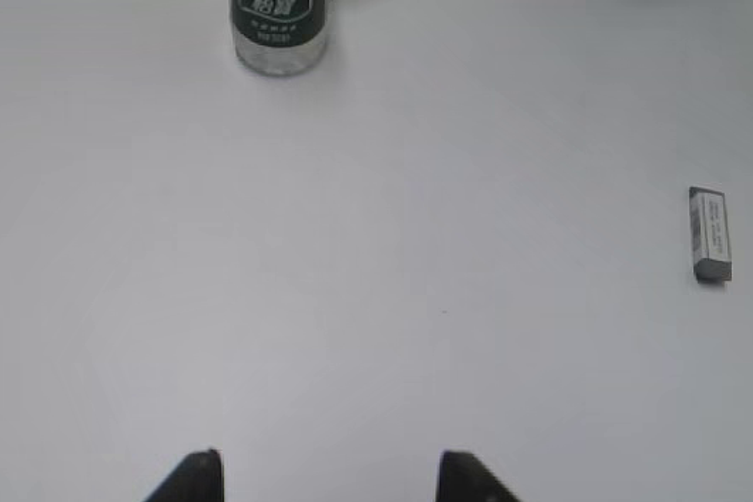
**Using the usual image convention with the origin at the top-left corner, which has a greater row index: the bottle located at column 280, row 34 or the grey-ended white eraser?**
The grey-ended white eraser.

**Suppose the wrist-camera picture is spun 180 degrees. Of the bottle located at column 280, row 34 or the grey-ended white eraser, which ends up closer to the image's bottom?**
The bottle.

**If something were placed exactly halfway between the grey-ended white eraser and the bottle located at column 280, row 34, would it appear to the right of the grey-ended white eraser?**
No.

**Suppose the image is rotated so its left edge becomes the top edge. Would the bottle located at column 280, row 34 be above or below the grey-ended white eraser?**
Above.

